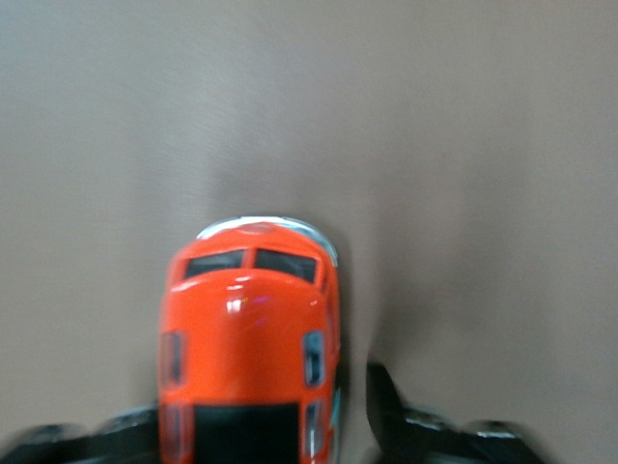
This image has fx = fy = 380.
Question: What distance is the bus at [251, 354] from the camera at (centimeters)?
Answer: 9.1 cm

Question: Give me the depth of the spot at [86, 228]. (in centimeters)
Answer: 14.4 cm

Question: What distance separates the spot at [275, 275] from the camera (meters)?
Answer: 0.097 m

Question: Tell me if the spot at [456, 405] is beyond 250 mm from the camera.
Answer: no

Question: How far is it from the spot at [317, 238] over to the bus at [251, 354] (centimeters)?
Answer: 5.8 cm

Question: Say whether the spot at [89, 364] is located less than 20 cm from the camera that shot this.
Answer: yes

